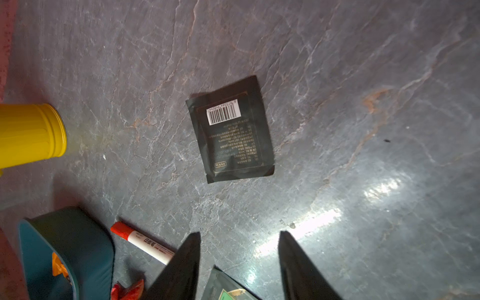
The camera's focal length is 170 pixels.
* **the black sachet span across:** 0.079 meters
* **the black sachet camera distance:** 0.172 meters
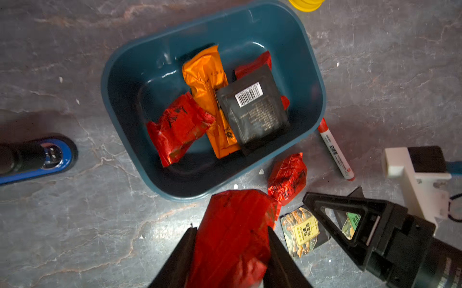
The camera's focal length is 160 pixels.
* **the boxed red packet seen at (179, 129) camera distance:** 0.190 meters
